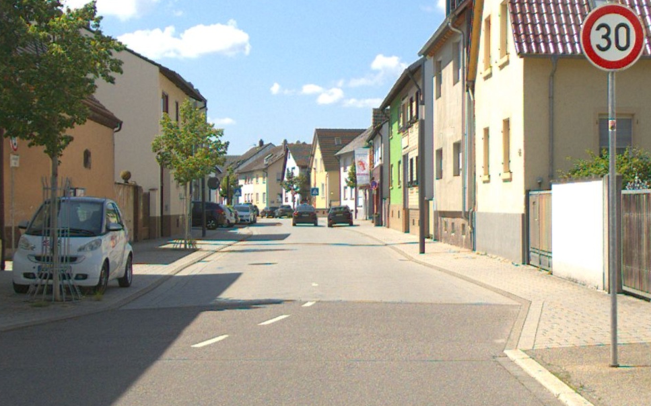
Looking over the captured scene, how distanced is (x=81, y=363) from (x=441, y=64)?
32.3 m

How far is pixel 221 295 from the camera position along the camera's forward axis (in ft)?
58.6

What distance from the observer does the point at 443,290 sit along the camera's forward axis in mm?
18127

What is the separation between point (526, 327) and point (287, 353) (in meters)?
3.47

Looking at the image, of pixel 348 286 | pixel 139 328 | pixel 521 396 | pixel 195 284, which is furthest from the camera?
pixel 195 284

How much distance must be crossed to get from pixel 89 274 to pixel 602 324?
8.70m

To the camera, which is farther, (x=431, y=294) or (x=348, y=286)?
(x=348, y=286)

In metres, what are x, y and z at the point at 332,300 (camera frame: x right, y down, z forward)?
(0.10, 1.37, 15.98)

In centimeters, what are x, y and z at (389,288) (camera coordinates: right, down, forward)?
(109, 139, 1843)

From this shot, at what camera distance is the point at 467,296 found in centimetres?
1690

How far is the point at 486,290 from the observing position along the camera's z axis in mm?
18257

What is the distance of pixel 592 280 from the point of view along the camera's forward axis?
730 inches

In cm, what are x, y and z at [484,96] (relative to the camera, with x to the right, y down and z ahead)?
(465, -298, 3168)

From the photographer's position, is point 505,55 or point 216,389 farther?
point 505,55

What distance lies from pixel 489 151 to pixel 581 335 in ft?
64.7

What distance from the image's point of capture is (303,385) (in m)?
9.35

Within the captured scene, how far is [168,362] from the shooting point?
10689 mm

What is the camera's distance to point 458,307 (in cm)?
1530

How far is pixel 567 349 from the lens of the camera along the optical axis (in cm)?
1096

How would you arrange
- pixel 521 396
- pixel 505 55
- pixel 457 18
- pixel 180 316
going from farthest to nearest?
pixel 457 18
pixel 505 55
pixel 180 316
pixel 521 396

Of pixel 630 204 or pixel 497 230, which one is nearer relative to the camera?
pixel 630 204

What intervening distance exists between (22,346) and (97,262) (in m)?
5.63

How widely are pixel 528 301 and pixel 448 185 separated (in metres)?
22.1
